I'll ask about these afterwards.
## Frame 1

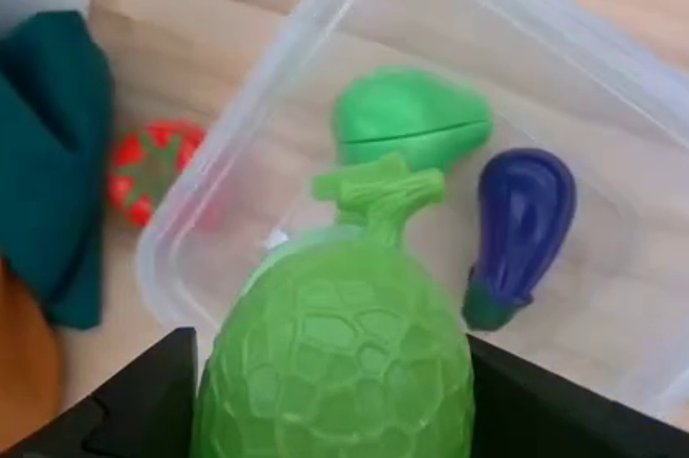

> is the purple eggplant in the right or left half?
right
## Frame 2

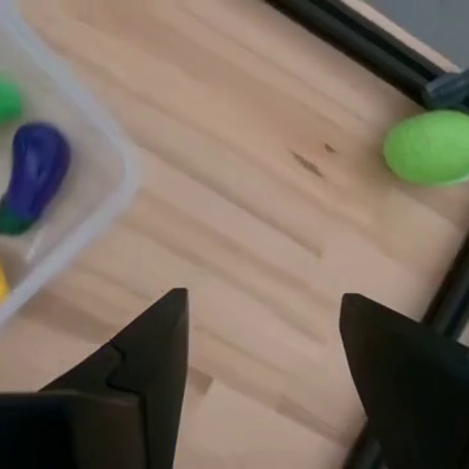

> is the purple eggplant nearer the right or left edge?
left
